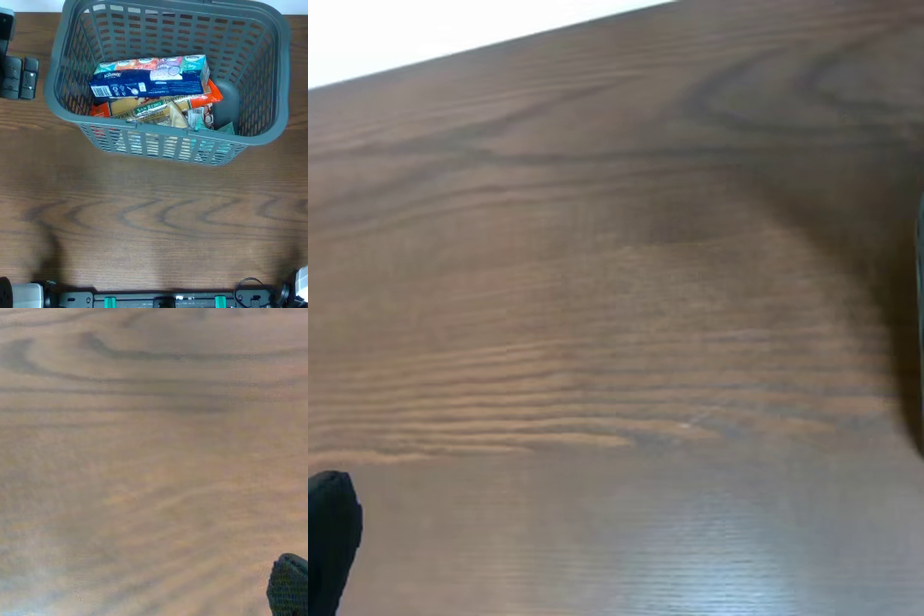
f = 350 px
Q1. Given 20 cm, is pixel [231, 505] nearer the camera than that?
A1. No

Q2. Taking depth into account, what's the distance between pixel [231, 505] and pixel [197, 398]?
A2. That's roughly 10.3 cm.

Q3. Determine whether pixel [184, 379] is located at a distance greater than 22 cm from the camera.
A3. Yes

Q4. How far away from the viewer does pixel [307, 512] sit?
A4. 34.8 cm from the camera.

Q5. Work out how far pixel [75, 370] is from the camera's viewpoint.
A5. Approximately 32.9 cm.

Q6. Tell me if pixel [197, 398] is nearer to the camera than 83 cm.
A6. Yes

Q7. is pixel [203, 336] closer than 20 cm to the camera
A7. No

